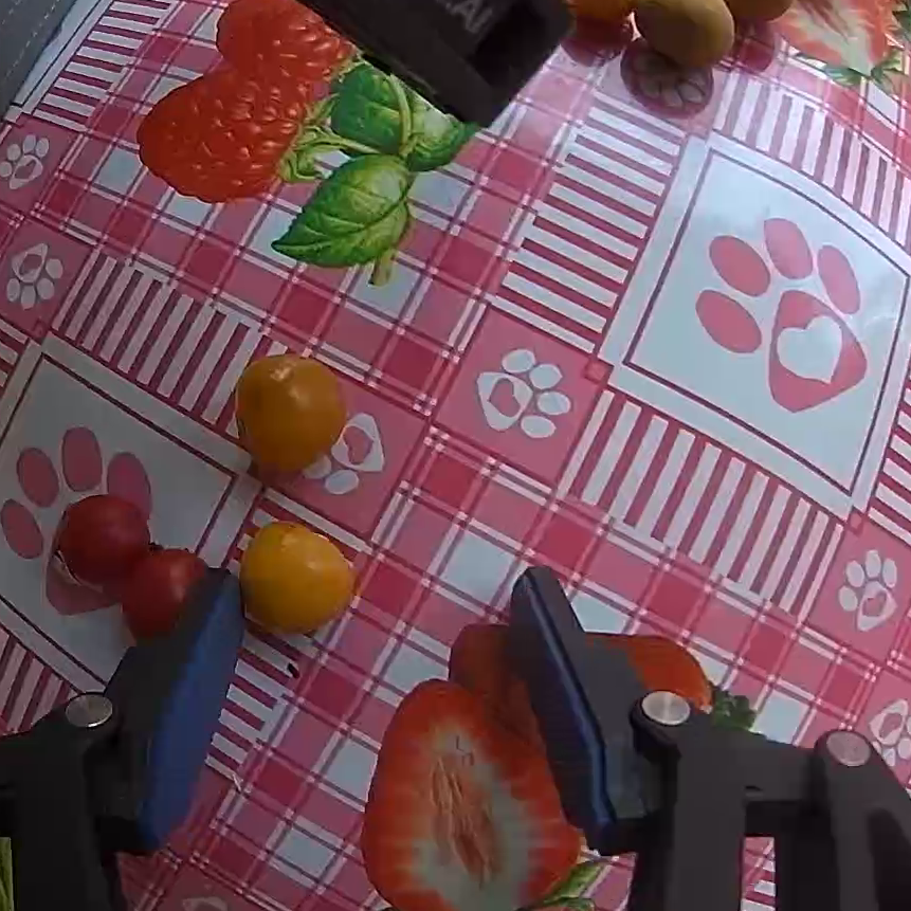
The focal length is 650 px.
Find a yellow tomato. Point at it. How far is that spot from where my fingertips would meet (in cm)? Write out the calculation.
Where the fingertips would meet: at (379, 600), depth ≈ 12.9 cm
Yellow tomato: at (293, 575), depth ≈ 11.8 cm
Ahead = object depth − fingertip depth = 11.8 − 12.9 = -1.1 cm
Right of the fingertips ≈ -1.6 cm
Down from the fingertips ≈ -0.8 cm
Total distance = √(ahead² + right² + down²) = √((-1.1)² + (-1.6)² + (-0.8)²) = 2.1 cm
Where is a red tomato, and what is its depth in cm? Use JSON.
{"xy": [152, 598], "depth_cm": 12.5}
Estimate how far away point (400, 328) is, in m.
0.138
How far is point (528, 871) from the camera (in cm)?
11.4
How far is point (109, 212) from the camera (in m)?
0.153
